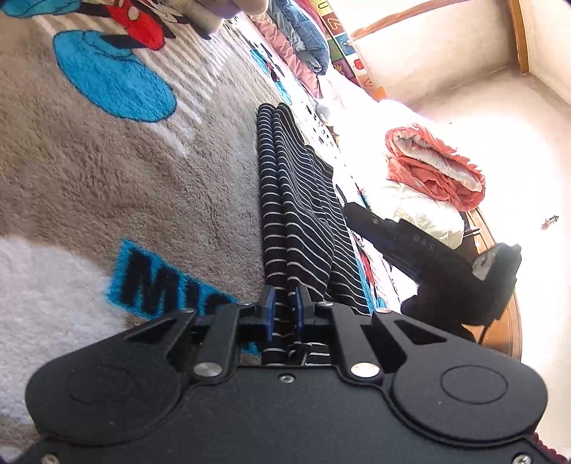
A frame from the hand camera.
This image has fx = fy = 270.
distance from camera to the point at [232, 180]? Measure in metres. 0.221 m
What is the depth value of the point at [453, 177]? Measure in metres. 0.956 m
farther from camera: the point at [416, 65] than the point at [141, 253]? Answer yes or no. yes
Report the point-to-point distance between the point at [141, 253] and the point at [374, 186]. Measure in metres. 0.946 m
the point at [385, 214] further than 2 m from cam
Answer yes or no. no
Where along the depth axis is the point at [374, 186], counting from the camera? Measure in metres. 0.955 m
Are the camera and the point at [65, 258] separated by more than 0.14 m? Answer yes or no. no
